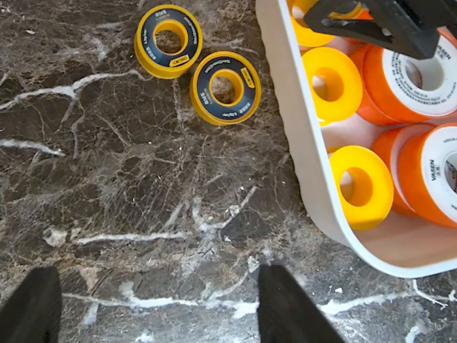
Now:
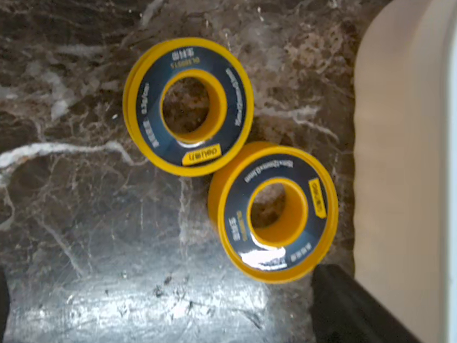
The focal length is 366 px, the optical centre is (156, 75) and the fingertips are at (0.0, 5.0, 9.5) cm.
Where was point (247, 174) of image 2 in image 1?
[206, 68]
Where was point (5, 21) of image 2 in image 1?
[69, 16]
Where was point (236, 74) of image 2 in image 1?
[190, 18]
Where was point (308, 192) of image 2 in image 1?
[241, 75]
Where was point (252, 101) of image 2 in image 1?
[201, 32]
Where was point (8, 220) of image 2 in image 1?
[82, 117]
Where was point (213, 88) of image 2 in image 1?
[179, 28]
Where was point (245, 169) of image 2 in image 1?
[204, 66]
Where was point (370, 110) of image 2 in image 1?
[264, 31]
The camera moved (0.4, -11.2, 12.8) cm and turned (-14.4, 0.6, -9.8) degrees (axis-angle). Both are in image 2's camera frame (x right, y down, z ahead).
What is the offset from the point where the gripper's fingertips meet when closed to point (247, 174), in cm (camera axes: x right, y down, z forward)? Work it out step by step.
Same point in image 1: (206, 68)
Lens distortion: small
Without the rotation = (206, 68) rotated by (14.4, -0.6, 9.8) degrees = (212, -17)
Shift in y = -17 − 174 = -191 px
Pixels from centre = -17 − 75 = -92 px
Depth = (focal length × move down − pixels from centre × move ahead) / shift = (366 × (-11.2) − (-92) × 12.8) / (-191) = (-4099.2 − (-1177.6)) / (-191) = -2921.6 / (-191) = 15.3 cm
Right of the camera ≈ 3.8 cm
Down from the camera ≈ 3.9 cm
Offset = (right, down, depth) − fingertips = (3.8, 3.9, 15.3) − (0.0, 5.0, 9.5) = (3.8, -1.1, 5.8) cm
Between the fingers? no
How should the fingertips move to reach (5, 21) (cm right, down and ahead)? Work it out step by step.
Same point in image 1: (69, 16)
Lens distortion: small
Without the rotation = (69, 16) rotated by (14.4, -0.6, 9.8) degrees = (78, -101)
Shift in y = -101 − 21 = -122 px
Pixels from centre = -101 − 75 = -176 px
Depth = (focal length × move down − pixels from centre × move ahead) / shift = (366 × (-11.2) − (-176) × 12.8) / (-122) = (-4099.2 − (-2252.8)) / (-122) = -1846.4 / (-122) = 15.1 cm
Right of the camera = (x − centre x) × depth / focal length = (5 − 156) × 15.1 / 366 = -6.2 cm
Down from the camera = (y − centre y) × depth / focal length = (21 − 75) × 15.1 / 366 = -2.2 cm
Offset = (right, down, depth) − fingertips = (-6.2, -2.2, 15.1) − (0.0, 5.0, 9.5) = (-6.2, -7.2, 5.6) cm
Between the fingers? no
